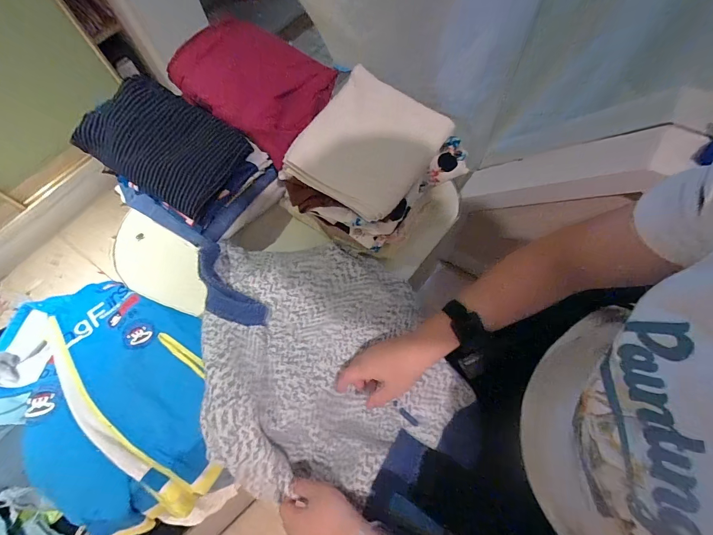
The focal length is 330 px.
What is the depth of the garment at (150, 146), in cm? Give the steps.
Opposite edges: (89, 111), (223, 189)
Physical size ≈ 24.1 cm
Apparent size = √((223 − 89)² + (189 − 111)²) = 155 px
Depth = focal length × physical size / apparent size = 330 × 24.1 / 155 = 51.3 cm
